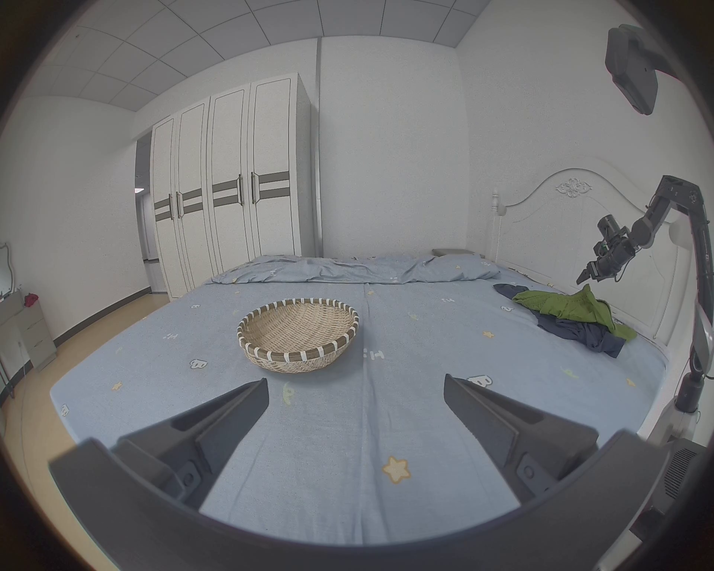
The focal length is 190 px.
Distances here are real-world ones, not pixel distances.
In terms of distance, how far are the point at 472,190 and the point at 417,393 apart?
204.9 cm

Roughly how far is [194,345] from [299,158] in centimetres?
140.6

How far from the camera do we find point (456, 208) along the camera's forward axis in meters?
1.773

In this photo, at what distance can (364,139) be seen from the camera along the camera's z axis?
1.569m

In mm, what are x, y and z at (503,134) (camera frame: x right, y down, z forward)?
(1128, -1170, 1018)

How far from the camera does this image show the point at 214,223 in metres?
1.311

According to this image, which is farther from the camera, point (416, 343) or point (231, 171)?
point (231, 171)

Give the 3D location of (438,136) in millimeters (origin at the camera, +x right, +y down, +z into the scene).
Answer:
(806, -1487, 1529)

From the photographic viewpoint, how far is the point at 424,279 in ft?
2.953

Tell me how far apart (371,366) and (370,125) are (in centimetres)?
204.9

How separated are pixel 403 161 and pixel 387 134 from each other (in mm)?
306

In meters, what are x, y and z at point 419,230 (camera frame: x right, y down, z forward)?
(0.626, -0.558, 1.847)

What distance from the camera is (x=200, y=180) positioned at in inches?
46.66

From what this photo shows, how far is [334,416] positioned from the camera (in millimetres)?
267

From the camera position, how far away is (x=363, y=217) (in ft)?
5.951

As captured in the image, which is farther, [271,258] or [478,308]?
[271,258]

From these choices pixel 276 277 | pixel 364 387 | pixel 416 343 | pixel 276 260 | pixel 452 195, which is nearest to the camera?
pixel 364 387

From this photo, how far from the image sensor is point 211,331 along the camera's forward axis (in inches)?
19.27

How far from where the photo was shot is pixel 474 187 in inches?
62.16

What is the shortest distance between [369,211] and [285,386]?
1750 mm

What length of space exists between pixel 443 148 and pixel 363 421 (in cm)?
222.1

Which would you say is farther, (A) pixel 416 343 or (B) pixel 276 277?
(B) pixel 276 277

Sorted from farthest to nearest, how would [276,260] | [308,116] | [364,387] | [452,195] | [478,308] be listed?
1. [452,195]
2. [308,116]
3. [276,260]
4. [478,308]
5. [364,387]
